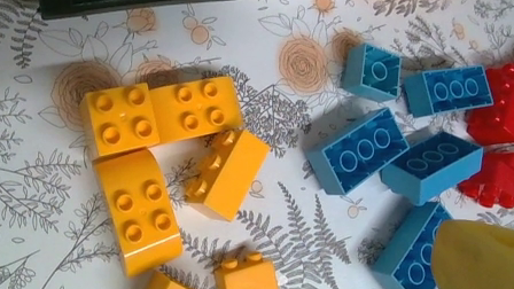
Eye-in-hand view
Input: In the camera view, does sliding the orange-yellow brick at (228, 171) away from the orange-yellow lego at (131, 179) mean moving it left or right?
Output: right
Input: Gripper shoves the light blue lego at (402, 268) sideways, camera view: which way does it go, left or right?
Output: right
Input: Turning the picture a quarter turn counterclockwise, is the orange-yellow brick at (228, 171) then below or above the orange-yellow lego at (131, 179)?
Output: above
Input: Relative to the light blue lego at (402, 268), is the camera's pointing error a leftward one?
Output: yes
